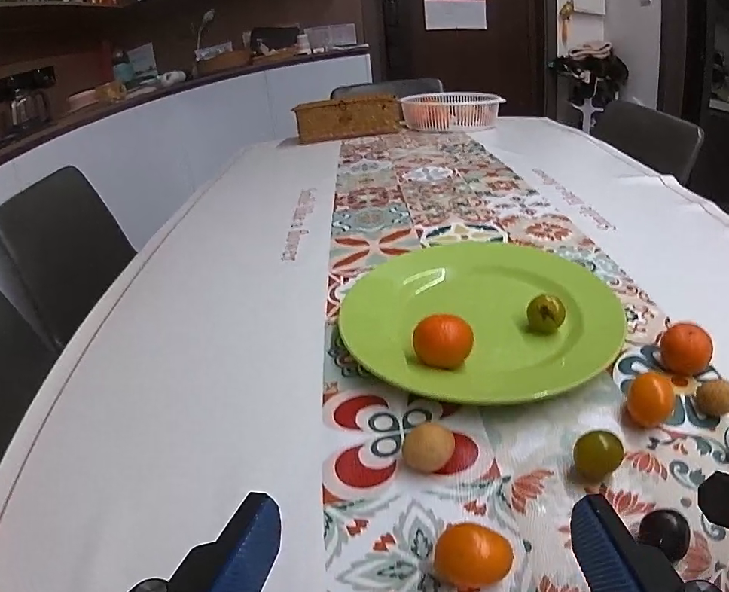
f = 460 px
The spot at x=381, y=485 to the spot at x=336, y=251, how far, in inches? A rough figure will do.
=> around 12 in
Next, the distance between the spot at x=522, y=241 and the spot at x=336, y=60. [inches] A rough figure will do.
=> around 69 in
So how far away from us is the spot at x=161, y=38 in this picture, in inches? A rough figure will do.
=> around 78 in
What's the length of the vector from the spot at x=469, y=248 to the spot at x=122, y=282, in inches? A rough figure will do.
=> around 17 in
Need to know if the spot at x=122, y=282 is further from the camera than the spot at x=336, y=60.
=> no
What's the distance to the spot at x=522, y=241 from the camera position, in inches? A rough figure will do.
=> around 19 in
